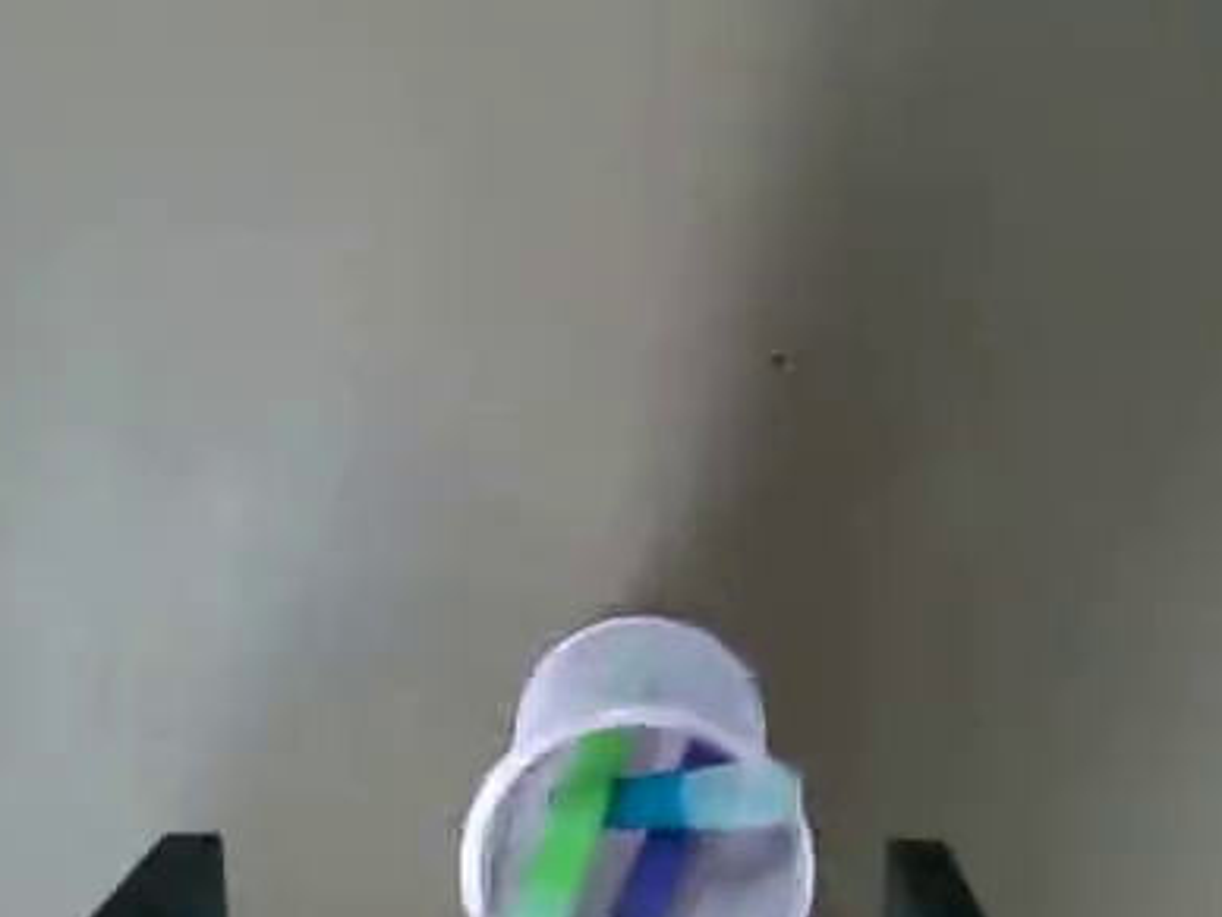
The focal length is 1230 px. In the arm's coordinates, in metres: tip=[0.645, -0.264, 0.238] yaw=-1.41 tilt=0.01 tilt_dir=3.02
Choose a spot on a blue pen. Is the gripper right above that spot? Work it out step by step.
Blue pen: at (678, 805)
Spot straight below the gripper: (615, 520)
Offset right in the image ≈ 0.018 m
Offset up in the image ≈ -0.059 m
Image right, in the arm's axes = (cos(yaw), sin(yaw)) = (cos(-1.41), sin(-1.41)) = (0.160, -0.987)
Image up, in the arm's axes = (-sin(yaw), cos(yaw)) = (0.987, 0.160)
Move = offset right × image right + offset up × image up = 0.018 × (0.160, -0.987) + (-0.059) × (0.987, 0.160) = (-0.055, -0.027) m
Target = tip + move = (0.645, -0.264) + (-0.055, -0.027) = (0.590, -0.291) m
Length of the move = √((-0.055)² + (-0.027)²) = 0.061 m
Lined up (within 0.02 m)? 0.061 ≥ 0.02, so no
